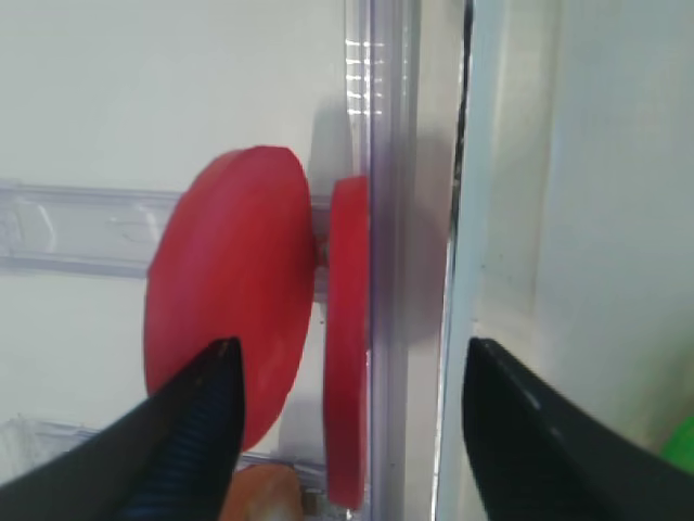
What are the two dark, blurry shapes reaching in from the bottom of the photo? They are the fingers of the gripper.
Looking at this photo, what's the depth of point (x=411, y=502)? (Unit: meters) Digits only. 0.218
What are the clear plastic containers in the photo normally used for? They are normally used for holding items and keeping them sorted.
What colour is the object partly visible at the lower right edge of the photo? It is bright green.
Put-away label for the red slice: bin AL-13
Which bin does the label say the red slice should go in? Bin AL-13
